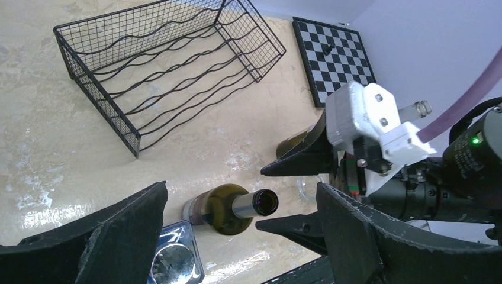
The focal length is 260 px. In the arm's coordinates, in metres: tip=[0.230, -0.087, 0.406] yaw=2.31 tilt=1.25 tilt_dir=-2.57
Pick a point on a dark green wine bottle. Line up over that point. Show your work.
Dark green wine bottle: at (225, 207)
Where the gripper would land: (157, 224)
Error right in the image ≈ 0.062 m
Error up in the image ≈ 0.013 m
Image right, in the arm's axes = (cos(yaw), sin(yaw)) = (cos(2.31), sin(2.31)) = (-0.674, 0.739)
Image up, in the arm's axes = (-sin(yaw), cos(yaw)) = (-0.739, -0.674)
Move = error right × image right + error up × image up = 0.062 × (-0.674, 0.739) + 0.013 × (-0.739, -0.674) = (-0.051, 0.037) m
Goal = tip + move = (0.230, -0.087) + (-0.051, 0.037) = (0.179, -0.050) m
Distance to move = √((-0.051)² + 0.037²) = 0.063 m
Lined up before the move (within 0.02 m)? 0.063 ≥ 0.02, so no
